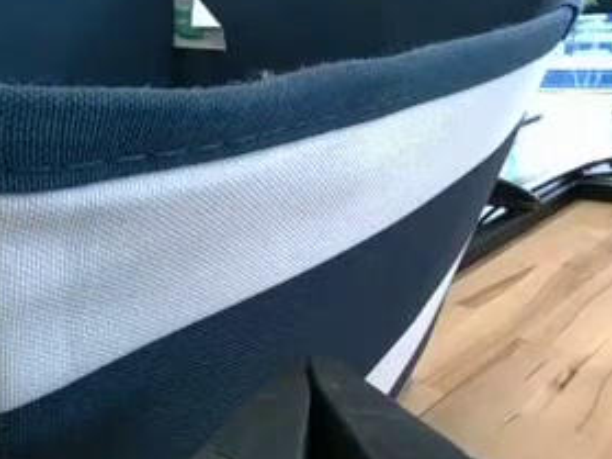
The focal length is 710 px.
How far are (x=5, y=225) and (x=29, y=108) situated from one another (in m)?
0.013

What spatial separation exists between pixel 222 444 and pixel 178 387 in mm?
36

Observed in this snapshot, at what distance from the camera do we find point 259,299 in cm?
11.6

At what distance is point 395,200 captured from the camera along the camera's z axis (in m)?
0.143

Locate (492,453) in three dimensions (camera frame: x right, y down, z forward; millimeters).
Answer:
(102, 124, 396)

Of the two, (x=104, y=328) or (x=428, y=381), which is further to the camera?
(x=428, y=381)

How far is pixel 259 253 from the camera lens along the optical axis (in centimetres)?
10.9

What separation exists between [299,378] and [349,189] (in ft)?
0.125

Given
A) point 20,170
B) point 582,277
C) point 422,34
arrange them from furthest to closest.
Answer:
point 582,277
point 422,34
point 20,170

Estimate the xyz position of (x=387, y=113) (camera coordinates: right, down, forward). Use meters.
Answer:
(0.013, -0.019, 0.123)

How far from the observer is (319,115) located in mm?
106

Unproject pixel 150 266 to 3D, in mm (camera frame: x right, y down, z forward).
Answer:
(-20, 5, 91)

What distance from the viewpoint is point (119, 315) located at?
0.091m

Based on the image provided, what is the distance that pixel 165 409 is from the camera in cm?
10.8

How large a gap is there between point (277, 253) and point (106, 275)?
3.3cm

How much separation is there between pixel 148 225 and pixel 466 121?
95mm

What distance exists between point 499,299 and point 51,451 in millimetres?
526

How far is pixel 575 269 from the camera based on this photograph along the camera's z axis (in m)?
0.628

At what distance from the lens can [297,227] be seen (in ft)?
0.371

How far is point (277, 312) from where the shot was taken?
12.3cm

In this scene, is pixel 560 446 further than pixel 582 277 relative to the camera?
No

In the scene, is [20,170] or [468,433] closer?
[20,170]

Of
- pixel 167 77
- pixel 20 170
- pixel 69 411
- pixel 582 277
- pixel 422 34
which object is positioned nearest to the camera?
pixel 20 170
